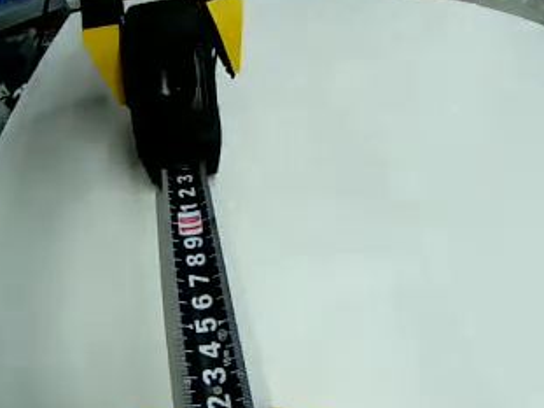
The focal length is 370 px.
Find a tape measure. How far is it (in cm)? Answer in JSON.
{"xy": [207, 354], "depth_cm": 12.7}
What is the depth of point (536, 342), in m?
0.132
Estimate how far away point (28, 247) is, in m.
0.180
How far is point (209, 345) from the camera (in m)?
0.129
